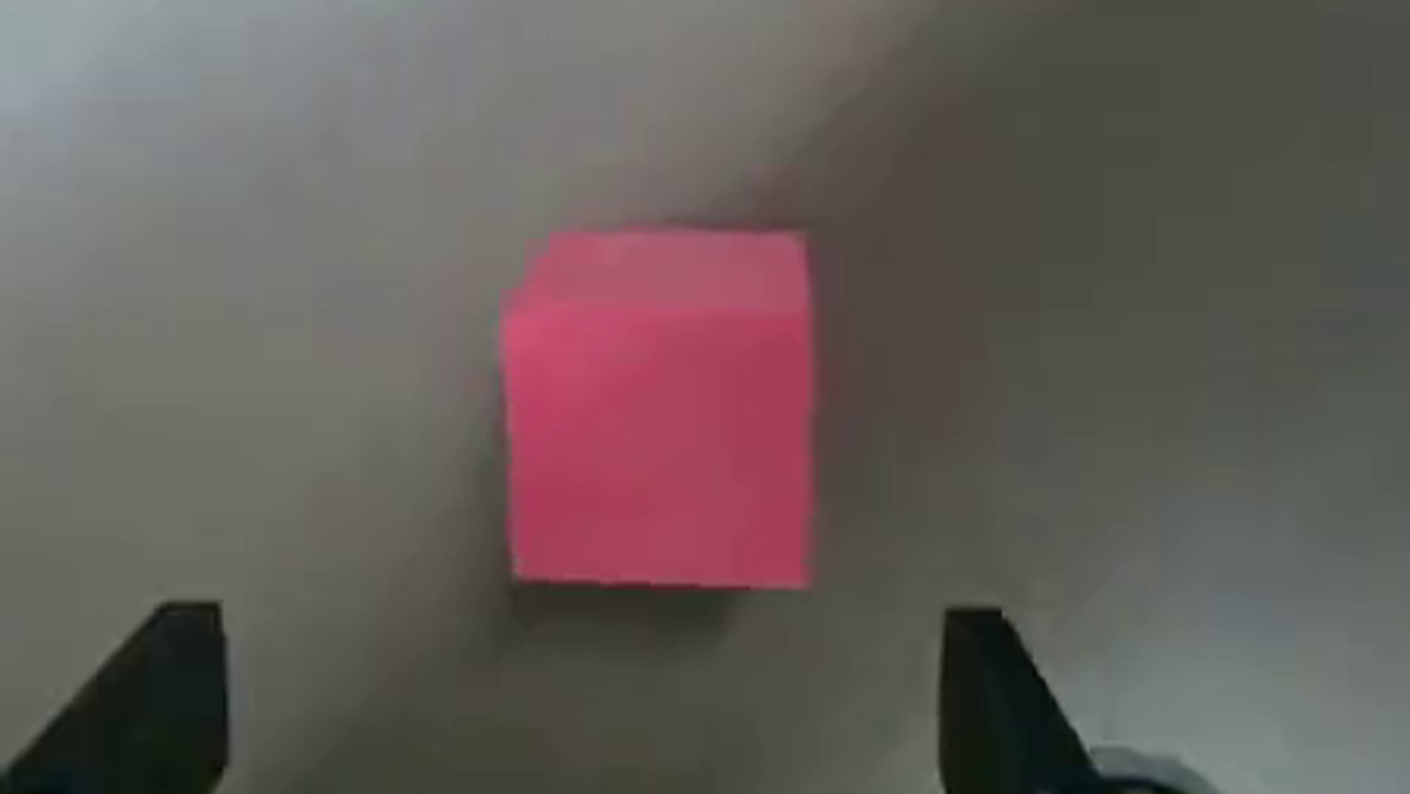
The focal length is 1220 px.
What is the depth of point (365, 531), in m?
0.314
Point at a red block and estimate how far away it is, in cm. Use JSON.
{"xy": [661, 387], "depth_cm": 22.9}
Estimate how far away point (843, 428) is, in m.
0.295
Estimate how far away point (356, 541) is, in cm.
31.5
